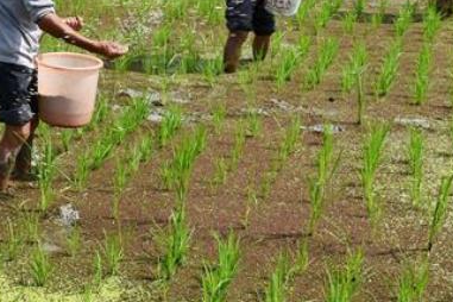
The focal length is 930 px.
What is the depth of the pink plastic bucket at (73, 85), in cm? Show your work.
Opposite edges: (71, 52), (71, 128)
Physical size ≈ 28.9 cm
Size in pixels = 128 − 52 = 76 px
Distance = focal length × physical size ÷ size in pixels = 930 × 28.9 ÷ 76 = 353.6 cm
